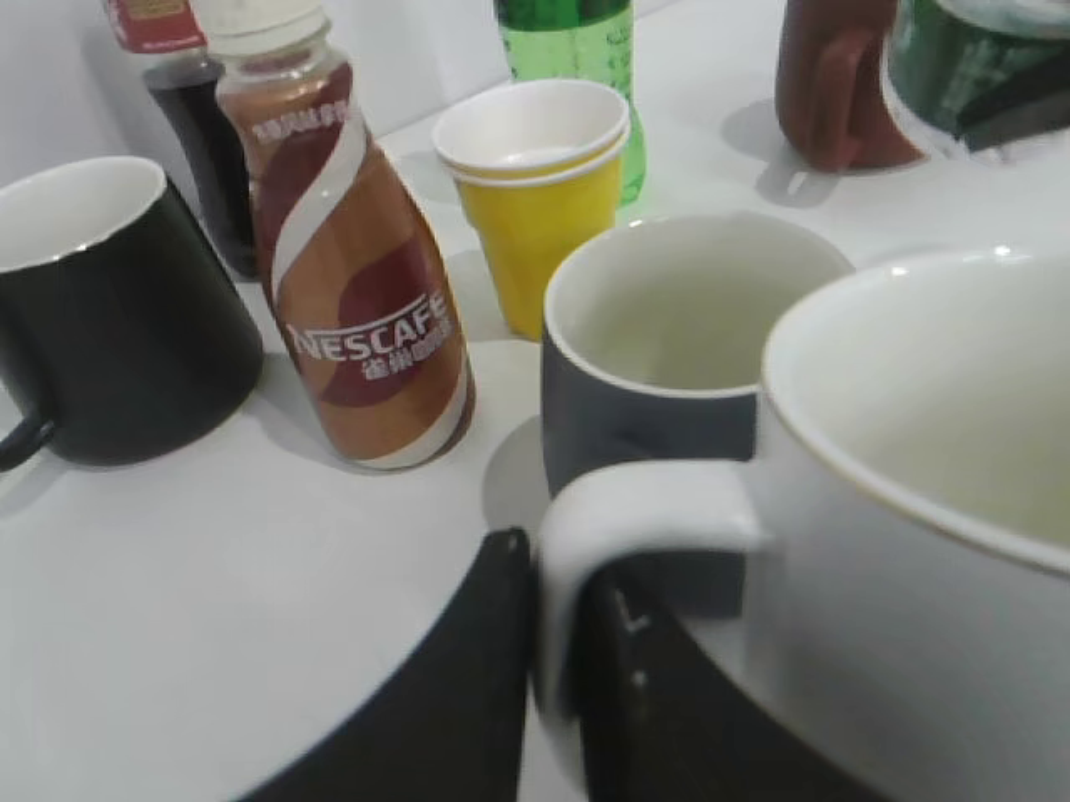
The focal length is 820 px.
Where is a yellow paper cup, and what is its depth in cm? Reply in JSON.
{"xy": [535, 184], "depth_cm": 27.7}
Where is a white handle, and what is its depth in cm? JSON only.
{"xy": [644, 518], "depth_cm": 9.5}
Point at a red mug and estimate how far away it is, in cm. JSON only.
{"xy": [838, 84], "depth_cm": 35.6}
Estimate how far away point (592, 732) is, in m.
0.09
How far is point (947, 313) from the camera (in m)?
0.12
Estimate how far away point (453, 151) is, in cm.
29.4
